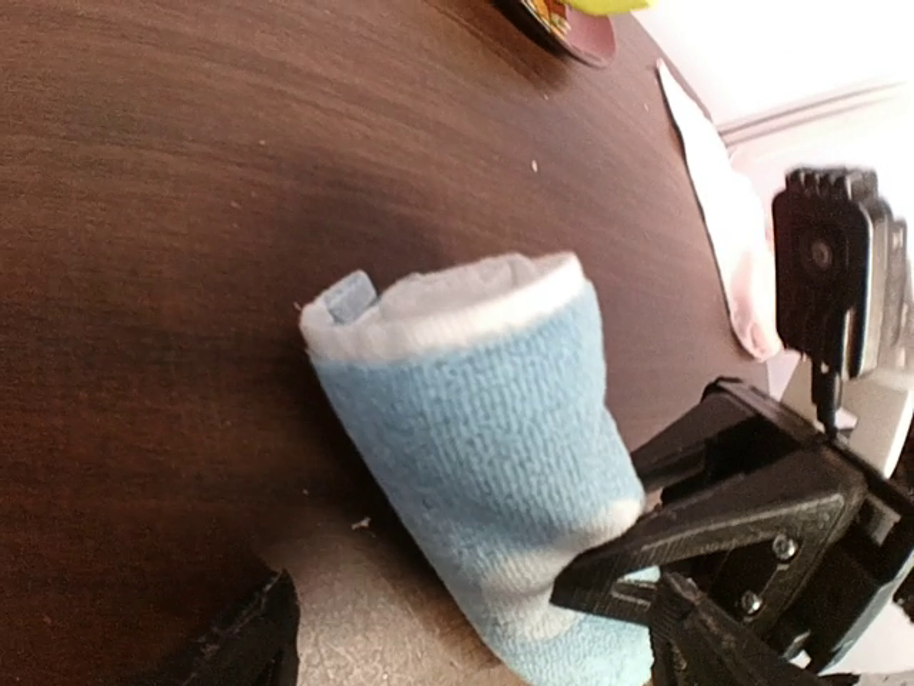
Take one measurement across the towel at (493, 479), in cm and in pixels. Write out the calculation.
Actual span ≈ 5.1 cm
Edge pixels: (393, 504), (625, 448)
Span in the image = √((625 - 393)² + (504 - 448)²) = 239 px
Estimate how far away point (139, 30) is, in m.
0.082
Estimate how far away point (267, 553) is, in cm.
9.5
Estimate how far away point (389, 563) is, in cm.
11.8
